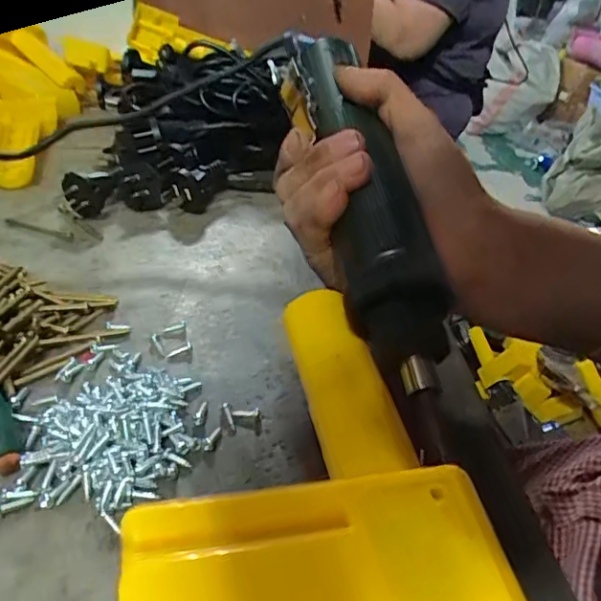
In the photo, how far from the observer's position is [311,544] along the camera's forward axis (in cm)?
15.3

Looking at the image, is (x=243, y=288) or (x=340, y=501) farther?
(x=243, y=288)

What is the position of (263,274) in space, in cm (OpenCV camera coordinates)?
(-2.4, -1.7, 36.3)

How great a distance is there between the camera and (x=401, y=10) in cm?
103.8

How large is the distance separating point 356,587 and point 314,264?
146 millimetres

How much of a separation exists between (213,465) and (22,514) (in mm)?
75

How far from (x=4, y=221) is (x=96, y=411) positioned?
0.211 metres

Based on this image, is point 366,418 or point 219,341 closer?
point 366,418

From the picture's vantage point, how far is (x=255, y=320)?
31.8 cm

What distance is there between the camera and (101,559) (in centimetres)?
20.0

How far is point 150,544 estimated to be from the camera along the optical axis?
0.149m

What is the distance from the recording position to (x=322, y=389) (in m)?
0.212

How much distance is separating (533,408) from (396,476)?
1068 mm

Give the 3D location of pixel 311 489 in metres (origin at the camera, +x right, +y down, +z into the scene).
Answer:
(0.003, 0.056, 0.166)

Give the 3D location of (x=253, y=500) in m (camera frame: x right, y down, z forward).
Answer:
(-0.014, 0.058, 0.161)

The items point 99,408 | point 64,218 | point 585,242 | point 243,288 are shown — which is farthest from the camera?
point 64,218

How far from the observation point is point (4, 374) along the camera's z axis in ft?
0.852

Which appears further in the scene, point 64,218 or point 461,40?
point 461,40

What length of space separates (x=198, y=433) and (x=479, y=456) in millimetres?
126

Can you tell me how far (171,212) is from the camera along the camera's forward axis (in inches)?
16.26

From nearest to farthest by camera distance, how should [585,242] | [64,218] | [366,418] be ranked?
1. [366,418]
2. [585,242]
3. [64,218]

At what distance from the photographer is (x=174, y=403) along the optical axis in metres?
0.259

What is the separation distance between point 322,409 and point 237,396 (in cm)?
7.7
